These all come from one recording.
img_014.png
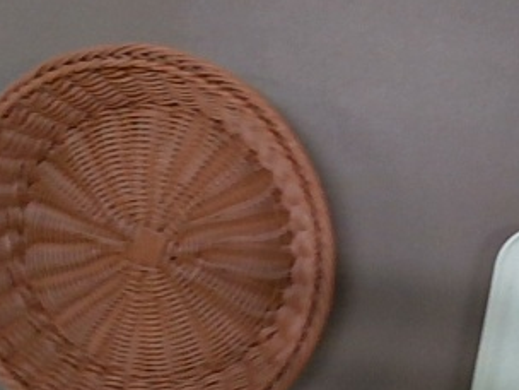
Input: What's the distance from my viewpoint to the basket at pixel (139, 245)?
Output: 20.7in.
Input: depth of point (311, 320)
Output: 18.2in.
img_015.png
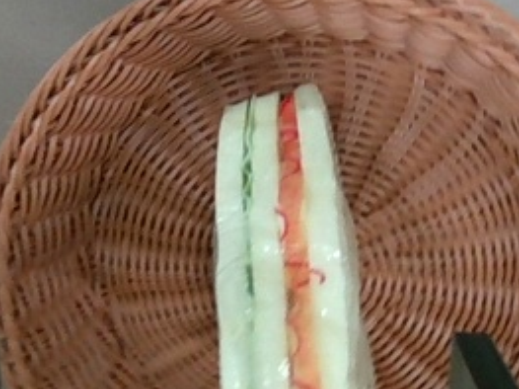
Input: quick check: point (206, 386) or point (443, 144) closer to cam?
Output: Point (443, 144).
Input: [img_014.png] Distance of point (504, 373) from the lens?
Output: 18.9in.
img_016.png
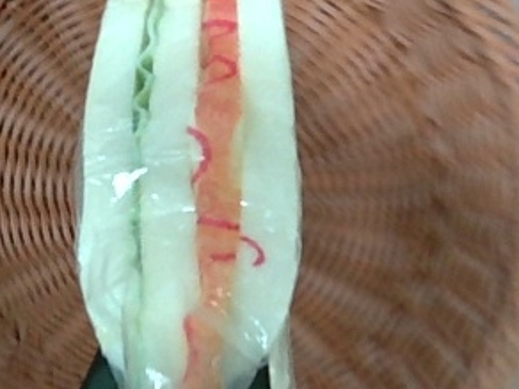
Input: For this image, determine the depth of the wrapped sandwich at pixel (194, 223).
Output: 5.5in.
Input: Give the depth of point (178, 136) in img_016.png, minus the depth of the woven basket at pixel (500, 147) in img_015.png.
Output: -8.1in.
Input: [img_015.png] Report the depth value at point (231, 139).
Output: 12.9in.
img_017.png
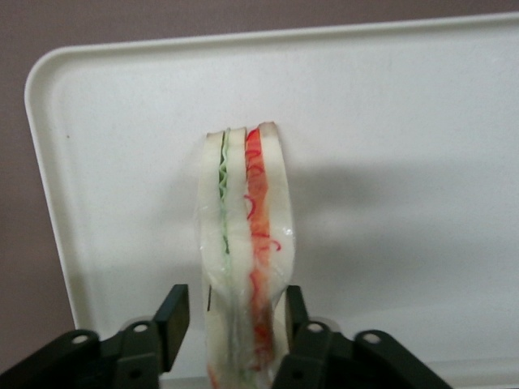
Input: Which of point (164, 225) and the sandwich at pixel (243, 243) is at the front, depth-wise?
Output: The sandwich at pixel (243, 243).
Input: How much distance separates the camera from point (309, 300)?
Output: 9.3in.
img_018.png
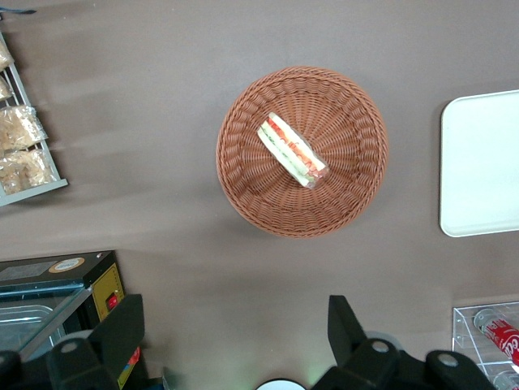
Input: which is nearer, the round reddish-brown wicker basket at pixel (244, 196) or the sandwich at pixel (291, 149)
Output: The sandwich.
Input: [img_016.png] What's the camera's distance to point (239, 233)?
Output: 5.5in.
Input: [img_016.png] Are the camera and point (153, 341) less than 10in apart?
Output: Yep.
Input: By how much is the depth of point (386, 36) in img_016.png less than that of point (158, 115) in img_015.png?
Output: 3.3in.
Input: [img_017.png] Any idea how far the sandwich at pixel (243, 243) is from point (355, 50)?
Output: 5.6in.
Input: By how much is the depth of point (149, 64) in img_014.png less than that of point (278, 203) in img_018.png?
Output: 5.2in.
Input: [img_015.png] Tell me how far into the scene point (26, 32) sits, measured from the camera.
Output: 14.5in.
